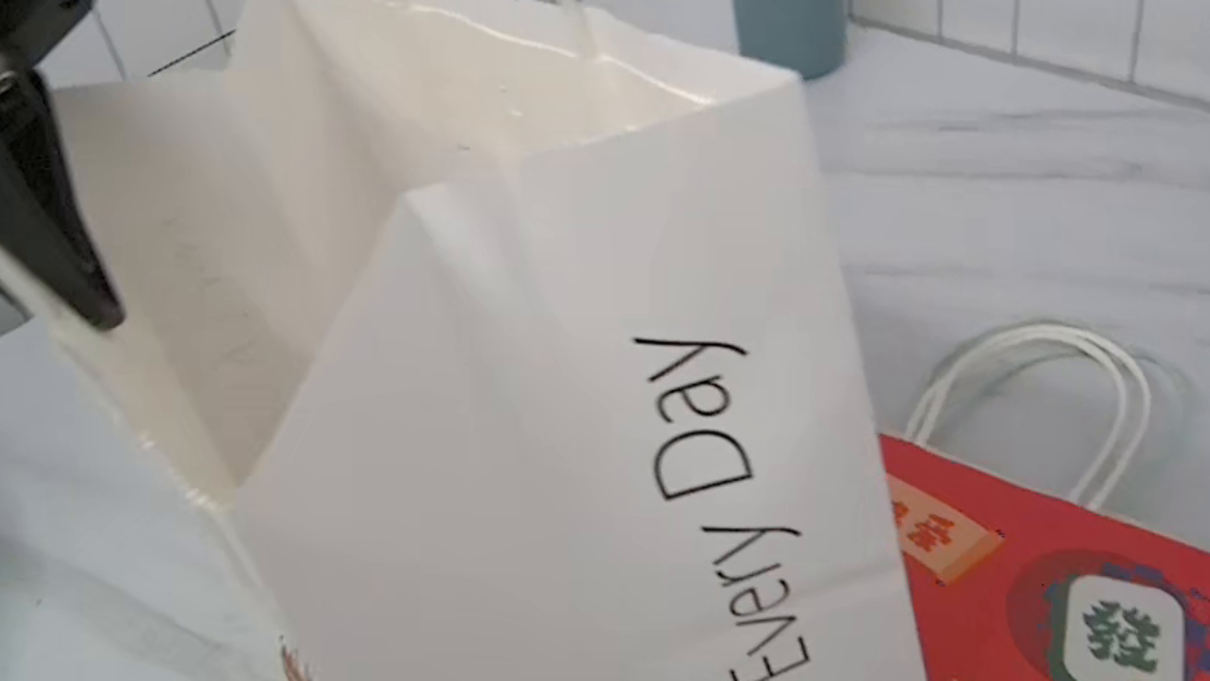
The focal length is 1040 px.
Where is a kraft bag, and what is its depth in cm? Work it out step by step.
Pixel: (483, 353)
Opposite edges: (304, 666), (851, 335)
Size in the image = √((851 - 304)² + (666 - 335)²) = 639 px
Actual size ≈ 11.9 cm
Distance from the camera = focal length × actual size / size in the image = 1040 × 11.9 / 639 = 19.4 cm
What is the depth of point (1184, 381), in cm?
43.9
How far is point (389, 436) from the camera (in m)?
0.173
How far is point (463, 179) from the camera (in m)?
0.166
